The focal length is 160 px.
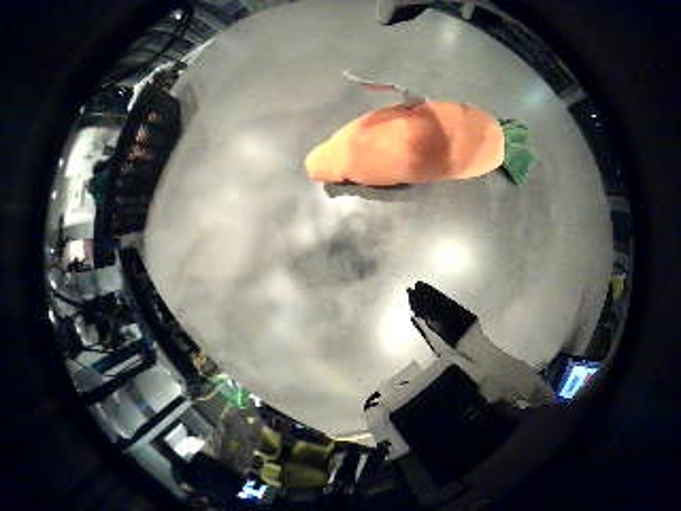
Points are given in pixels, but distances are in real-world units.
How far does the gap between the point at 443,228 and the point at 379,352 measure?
14.3 cm

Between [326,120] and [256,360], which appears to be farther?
[256,360]

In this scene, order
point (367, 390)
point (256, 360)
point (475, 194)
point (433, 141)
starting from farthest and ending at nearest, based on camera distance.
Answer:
1. point (256, 360)
2. point (367, 390)
3. point (475, 194)
4. point (433, 141)

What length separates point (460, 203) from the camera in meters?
0.121

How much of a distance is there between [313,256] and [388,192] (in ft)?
0.300

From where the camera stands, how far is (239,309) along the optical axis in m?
0.184

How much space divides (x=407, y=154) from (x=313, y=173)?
68mm

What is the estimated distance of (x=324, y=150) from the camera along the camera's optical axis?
0.320 ft

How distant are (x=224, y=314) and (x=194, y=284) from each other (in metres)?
0.078

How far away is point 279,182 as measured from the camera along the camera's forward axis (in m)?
0.151

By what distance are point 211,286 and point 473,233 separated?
327mm

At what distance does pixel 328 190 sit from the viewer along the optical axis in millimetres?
143

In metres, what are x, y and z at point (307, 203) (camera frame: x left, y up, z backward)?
(0.029, 0.046, -0.148)

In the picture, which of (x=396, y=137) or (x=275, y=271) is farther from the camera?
(x=275, y=271)

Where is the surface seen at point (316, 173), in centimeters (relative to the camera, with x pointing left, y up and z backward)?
(1.6, 5.8, -11.0)

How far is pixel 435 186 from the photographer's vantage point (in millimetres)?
124

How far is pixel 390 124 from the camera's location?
0.219ft

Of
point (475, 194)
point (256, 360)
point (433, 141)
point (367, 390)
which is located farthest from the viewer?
point (256, 360)

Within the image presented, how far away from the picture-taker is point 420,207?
129 mm

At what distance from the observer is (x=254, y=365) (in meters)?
0.196

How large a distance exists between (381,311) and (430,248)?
0.077 metres

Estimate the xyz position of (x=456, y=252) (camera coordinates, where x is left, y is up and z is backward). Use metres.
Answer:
(-0.111, -0.001, -0.127)

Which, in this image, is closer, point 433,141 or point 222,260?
point 433,141
